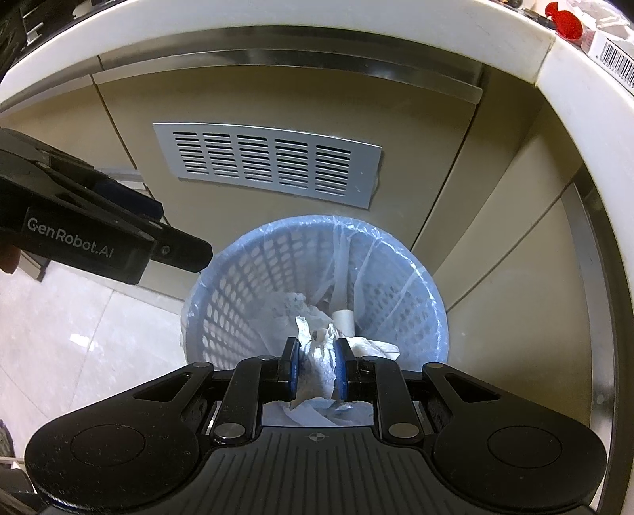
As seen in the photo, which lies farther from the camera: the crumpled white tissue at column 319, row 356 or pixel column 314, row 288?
My answer is pixel column 314, row 288.

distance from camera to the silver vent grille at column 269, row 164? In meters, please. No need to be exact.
That's 0.26m.

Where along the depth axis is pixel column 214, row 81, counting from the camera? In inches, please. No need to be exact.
Close to 8in.

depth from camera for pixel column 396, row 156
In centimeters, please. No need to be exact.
Depth: 22cm.

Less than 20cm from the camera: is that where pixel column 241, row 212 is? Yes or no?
no

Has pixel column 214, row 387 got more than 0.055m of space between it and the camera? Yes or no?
yes

